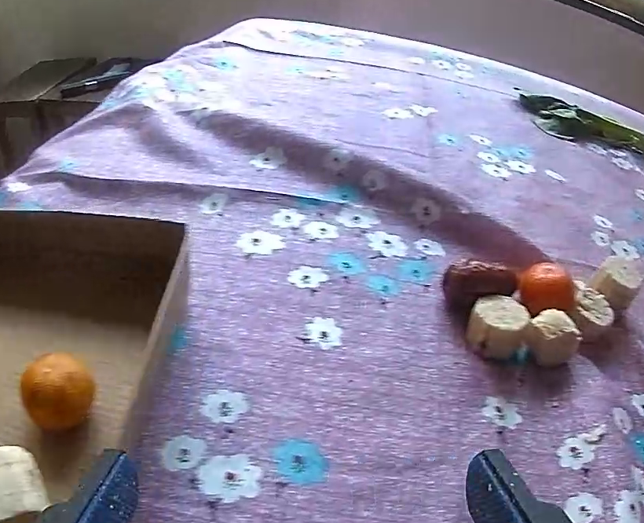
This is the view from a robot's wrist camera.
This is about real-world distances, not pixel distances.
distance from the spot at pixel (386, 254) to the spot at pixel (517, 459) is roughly 14.9 cm
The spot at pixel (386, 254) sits 30.3 cm from the camera.
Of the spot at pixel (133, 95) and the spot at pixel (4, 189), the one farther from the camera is the spot at pixel (133, 95).
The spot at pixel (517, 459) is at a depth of 20.1 cm.
